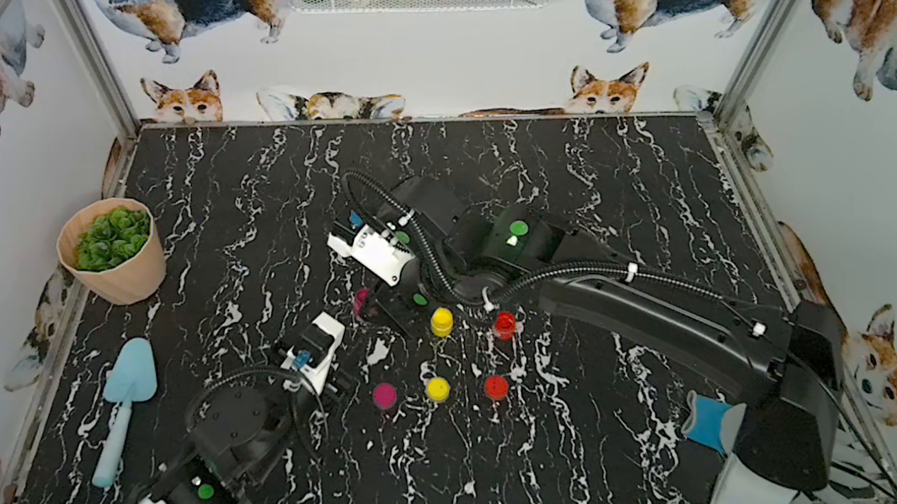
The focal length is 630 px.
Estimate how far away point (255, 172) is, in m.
1.164
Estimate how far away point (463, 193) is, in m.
1.128
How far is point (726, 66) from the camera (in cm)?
119.5
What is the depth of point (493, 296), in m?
0.527
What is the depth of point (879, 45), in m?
0.893
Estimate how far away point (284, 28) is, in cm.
113.1
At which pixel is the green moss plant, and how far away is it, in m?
(115, 235), 0.927 m
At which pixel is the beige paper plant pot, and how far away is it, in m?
(125, 282), 0.905 m
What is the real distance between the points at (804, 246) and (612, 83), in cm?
43.8
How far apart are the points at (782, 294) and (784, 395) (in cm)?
67.4
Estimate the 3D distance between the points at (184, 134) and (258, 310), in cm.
42.9
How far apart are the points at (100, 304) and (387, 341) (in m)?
0.456
